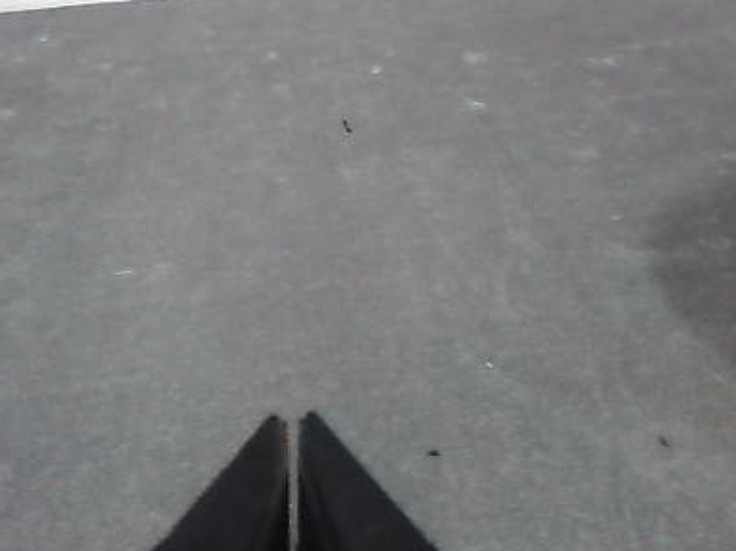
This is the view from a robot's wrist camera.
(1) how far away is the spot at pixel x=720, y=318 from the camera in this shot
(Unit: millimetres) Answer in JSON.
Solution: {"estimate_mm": 331}
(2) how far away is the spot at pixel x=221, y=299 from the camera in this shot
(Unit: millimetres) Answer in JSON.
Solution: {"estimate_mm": 347}
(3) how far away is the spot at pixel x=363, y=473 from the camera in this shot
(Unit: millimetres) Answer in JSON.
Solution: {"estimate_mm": 104}
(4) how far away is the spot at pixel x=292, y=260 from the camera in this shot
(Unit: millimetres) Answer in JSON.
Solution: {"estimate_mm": 369}
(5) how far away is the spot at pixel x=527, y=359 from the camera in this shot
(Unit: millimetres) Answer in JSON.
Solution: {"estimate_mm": 314}
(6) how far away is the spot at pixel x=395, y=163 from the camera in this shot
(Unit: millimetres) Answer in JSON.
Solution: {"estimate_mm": 437}
